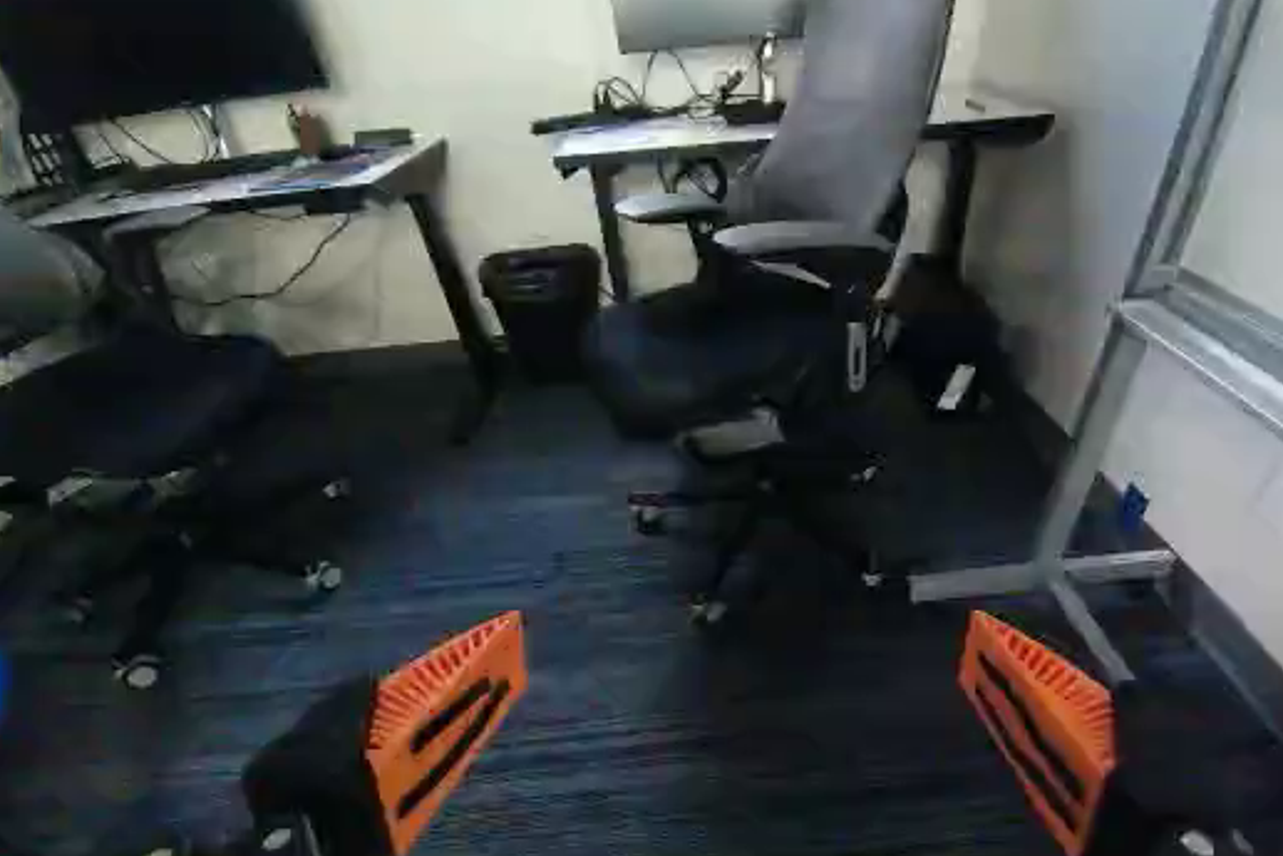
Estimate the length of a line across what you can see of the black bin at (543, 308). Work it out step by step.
Real span: about 43.8 cm
Edges: (538, 249), (551, 383)
Span in pixels = sqrt((551 - 538)^2 + (383 - 249)^2) = 135 px
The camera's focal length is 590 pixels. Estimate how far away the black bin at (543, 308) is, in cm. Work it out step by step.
Depth = focal length * real span / span in pixels = 590 * 43.8 / 135 = 191.4 cm
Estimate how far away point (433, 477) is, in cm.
171.9
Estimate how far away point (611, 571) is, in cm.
138.0
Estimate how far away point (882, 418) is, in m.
1.81
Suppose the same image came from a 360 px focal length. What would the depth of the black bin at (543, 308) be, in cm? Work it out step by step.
Depth = focal length * real span / span in pixels = 360 * 43.8 / 135 = 116.8 cm
